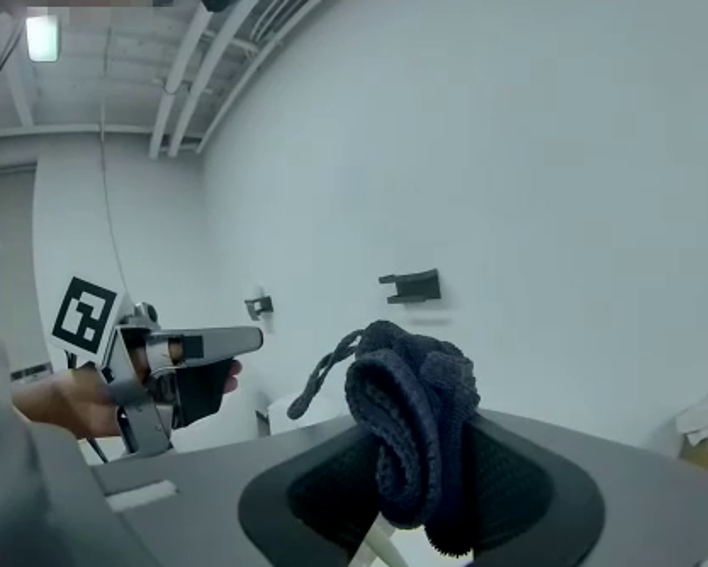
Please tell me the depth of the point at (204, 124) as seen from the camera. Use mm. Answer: About 2147 mm
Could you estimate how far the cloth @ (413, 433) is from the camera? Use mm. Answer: About 84 mm
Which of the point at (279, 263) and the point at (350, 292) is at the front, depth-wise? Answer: The point at (350, 292)
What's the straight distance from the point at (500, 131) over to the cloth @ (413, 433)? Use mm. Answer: About 738 mm
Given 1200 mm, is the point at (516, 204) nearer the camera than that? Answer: Yes
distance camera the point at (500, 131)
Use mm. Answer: About 541 mm
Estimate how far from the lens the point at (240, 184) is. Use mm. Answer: About 1690 mm
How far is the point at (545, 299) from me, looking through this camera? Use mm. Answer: About 533 mm
